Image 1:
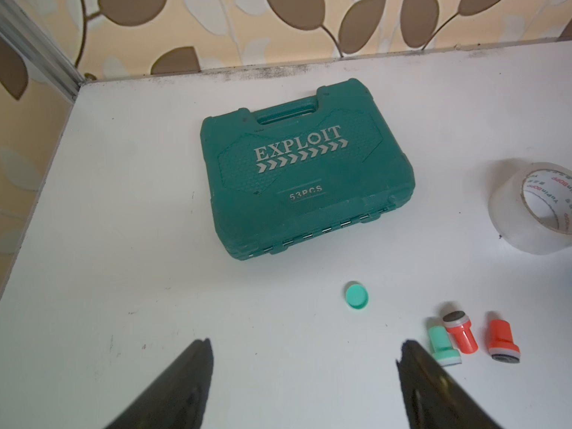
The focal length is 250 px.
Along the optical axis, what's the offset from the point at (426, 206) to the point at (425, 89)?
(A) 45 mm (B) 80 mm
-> B
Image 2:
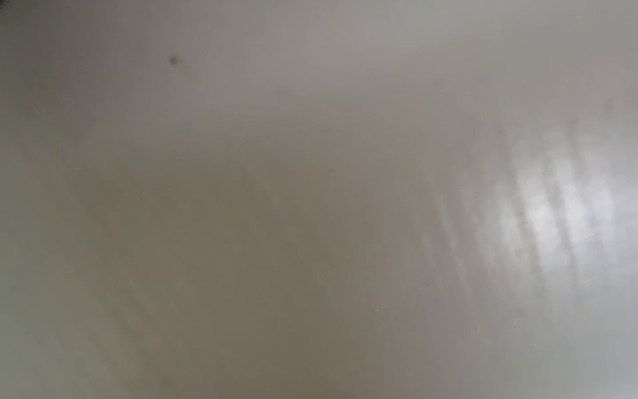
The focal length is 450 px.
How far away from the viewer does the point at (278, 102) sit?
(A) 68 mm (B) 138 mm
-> A
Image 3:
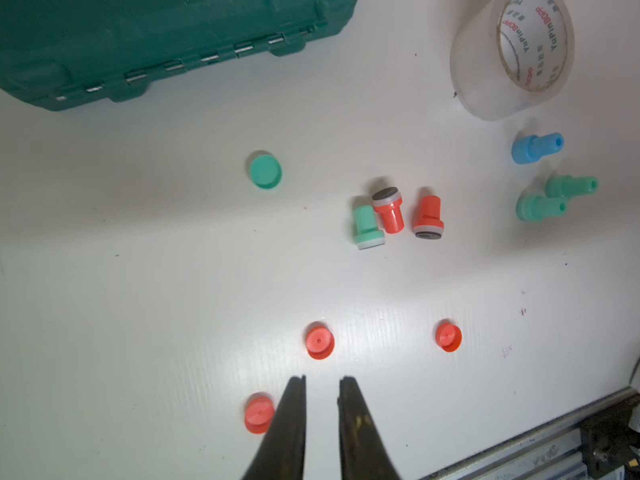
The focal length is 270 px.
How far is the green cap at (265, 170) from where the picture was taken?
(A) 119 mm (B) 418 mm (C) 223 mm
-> C
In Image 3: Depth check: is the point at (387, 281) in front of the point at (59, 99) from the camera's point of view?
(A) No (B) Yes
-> A
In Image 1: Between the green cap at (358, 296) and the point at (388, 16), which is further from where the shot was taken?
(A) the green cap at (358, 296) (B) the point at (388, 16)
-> B
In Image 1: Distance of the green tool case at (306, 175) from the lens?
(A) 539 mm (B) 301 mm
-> B
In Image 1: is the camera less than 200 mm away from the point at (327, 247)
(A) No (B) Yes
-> A
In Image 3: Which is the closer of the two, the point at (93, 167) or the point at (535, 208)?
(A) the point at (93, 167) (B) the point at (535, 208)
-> A
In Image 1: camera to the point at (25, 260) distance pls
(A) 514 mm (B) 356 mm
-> B
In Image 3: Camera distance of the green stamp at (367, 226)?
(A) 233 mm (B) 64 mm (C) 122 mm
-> A
